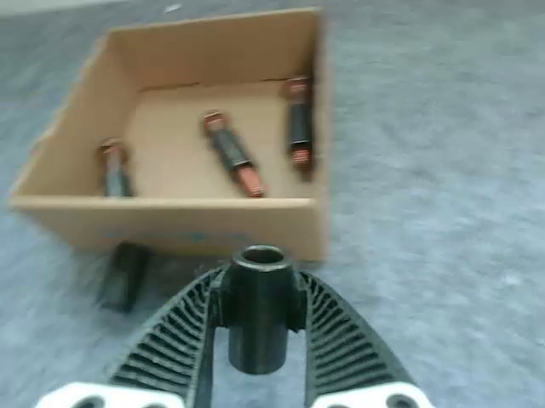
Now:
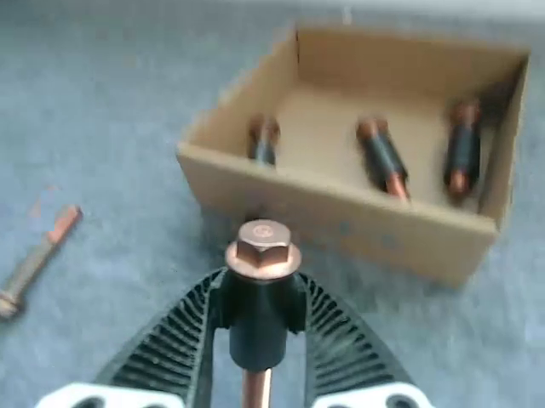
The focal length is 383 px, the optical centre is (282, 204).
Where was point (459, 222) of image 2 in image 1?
[283, 205]
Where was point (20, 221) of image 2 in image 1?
out of view
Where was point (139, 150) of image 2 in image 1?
out of view
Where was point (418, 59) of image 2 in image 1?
[241, 48]
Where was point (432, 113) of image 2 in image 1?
[271, 94]
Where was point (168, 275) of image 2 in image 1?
[54, 328]
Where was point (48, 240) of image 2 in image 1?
out of view
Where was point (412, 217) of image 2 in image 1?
[246, 211]
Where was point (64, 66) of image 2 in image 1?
out of view
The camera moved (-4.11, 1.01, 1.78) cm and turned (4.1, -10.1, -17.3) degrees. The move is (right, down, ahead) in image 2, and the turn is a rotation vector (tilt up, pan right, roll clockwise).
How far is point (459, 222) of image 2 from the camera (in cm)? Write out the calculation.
In image 1: (283, 205)
Lens distortion: small
With the camera's turn undone = (283, 205) rotated by (-4.1, 10.1, 17.3) degrees = (346, 243)
Shift in x = 346 − 459 = -113 px
Pixels from centre = 346 − 282 = 64 px
Depth = (focal length × move right − pixels from centre × move ahead) / shift = (383 × (-4.11) − 64 × 1.78) / (-113) = (-1574.13 − 113.92) / (-113) = -1688.05 / (-113) = 14.9 cm
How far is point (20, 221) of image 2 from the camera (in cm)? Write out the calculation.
In image 1: out of view, so can't triangulate
Estimated depth ≈ 24.3 cm
